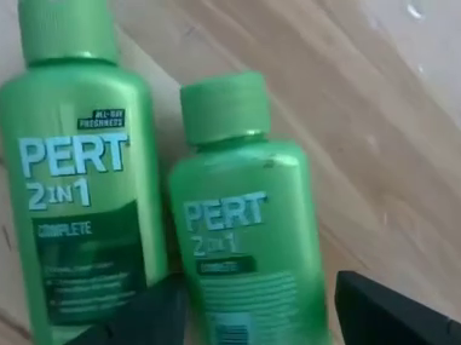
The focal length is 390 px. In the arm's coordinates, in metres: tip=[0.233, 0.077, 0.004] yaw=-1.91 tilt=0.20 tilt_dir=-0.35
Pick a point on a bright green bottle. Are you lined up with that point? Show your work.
Bright green bottle: at (242, 207)
Where the gripper would land: (267, 285)
Offset right in the image: about -0.008 m
Offset up in the image: about 0.023 m
Image right, in the arm's axes = (cos(yaw), sin(yaw)) = (cos(-1.91), sin(-1.91)) = (-0.333, -0.943)
Image up, in the arm's axes = (-sin(yaw), cos(yaw)) = (0.943, -0.333)
Move = offset right * image right + offset up * image up = -0.008 * (-0.333, -0.943) + 0.023 * (0.943, -0.333) = (0.024, 0.000) m
Target = tip + move = (0.233, 0.077) + (0.024, 0.000) = (0.257, 0.077) m
Distance to move = sqrt(0.024^2 + 0.000^2) = 0.024 m
Lined up (within 0.02 m)? 0.024 >= 0.02, so no
